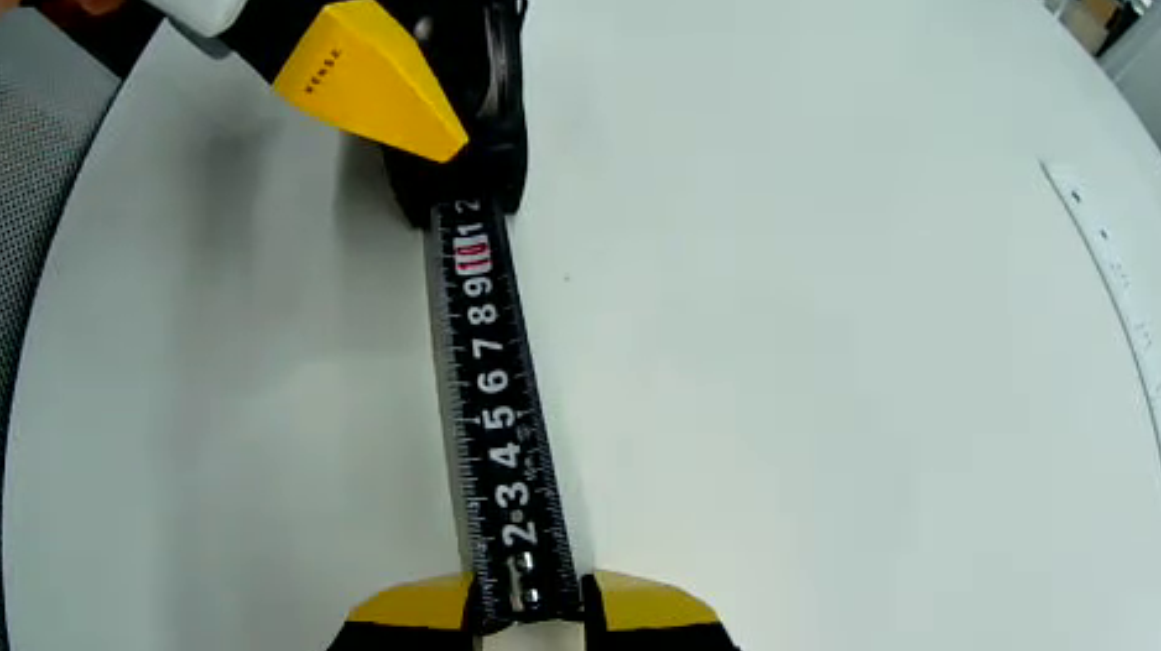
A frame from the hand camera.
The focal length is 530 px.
In reality, the tape measure at <493, 426> is 0.025 m wide.
The range from the camera to the tape measure at <493, 426> is 0.128 m.
